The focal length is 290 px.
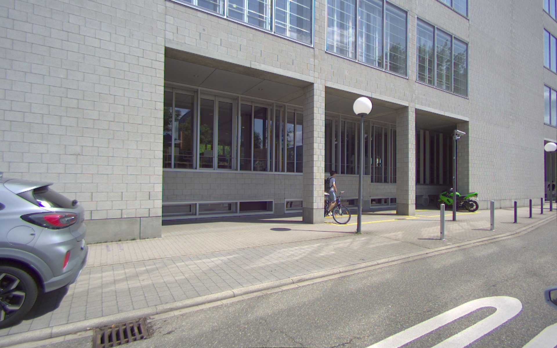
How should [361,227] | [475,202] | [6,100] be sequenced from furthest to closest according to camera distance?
1. [475,202]
2. [361,227]
3. [6,100]

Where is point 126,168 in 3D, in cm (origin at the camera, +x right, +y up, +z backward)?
(-370, 17, -684)

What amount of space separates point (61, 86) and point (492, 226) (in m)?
12.8

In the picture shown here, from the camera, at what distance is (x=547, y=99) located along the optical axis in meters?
22.7

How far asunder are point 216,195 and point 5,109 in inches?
244

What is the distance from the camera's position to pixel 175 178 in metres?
9.94

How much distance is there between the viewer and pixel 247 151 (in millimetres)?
14696

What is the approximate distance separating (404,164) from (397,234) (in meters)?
5.80

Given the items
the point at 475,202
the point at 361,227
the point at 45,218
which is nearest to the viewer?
the point at 45,218

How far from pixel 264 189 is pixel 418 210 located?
7871 millimetres

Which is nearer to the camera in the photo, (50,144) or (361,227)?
(50,144)

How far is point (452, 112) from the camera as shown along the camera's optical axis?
14919mm

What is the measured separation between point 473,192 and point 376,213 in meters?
6.29

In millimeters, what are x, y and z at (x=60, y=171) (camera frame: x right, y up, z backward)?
(-4760, 90, -6184)

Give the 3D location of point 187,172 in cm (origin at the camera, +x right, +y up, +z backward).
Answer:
(-331, 13, -1020)

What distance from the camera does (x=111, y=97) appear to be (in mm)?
6663

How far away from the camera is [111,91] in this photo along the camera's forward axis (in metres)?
6.69

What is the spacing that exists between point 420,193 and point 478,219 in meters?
6.78

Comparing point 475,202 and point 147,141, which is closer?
point 147,141

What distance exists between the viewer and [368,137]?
602 inches

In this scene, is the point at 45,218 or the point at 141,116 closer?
the point at 45,218

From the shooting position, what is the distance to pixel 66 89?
6.22 meters

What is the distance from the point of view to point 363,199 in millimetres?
15039
